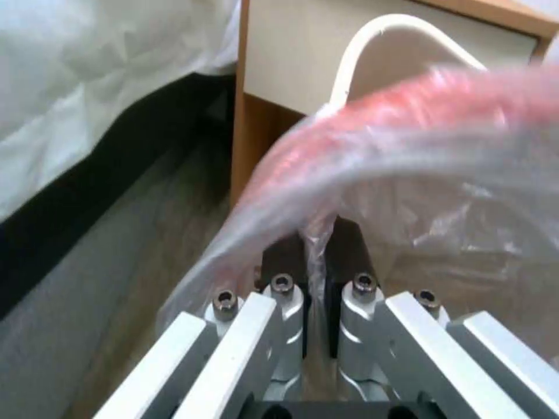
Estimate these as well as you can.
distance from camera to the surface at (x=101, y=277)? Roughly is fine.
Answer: about 17 inches
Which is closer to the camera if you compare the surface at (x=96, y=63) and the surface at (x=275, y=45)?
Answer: the surface at (x=96, y=63)
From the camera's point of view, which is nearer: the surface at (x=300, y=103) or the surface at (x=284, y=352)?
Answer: the surface at (x=284, y=352)
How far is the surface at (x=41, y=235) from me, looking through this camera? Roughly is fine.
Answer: about 11 inches
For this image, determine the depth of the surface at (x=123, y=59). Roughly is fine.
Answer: about 10 inches
